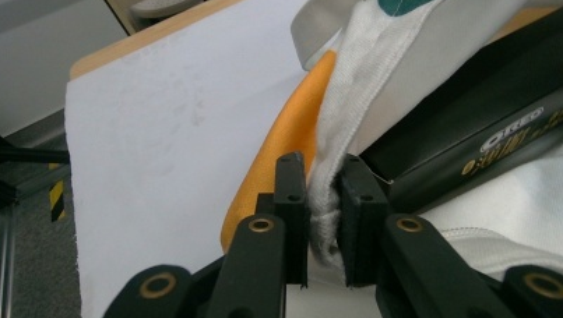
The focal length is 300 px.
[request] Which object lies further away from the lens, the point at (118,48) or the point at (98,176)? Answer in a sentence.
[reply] When the point at (118,48) and the point at (98,176) are compared by camera distance, the farther is the point at (118,48).
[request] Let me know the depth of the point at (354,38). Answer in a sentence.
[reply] The camera is separated from the point at (354,38) by 0.107m.
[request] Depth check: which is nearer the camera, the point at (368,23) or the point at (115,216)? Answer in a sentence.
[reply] Measured from the camera, the closer of the point at (368,23) and the point at (115,216) is the point at (368,23).
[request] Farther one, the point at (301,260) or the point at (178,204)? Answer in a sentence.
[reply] Between the point at (301,260) and the point at (178,204), the more distant from the lens is the point at (178,204).
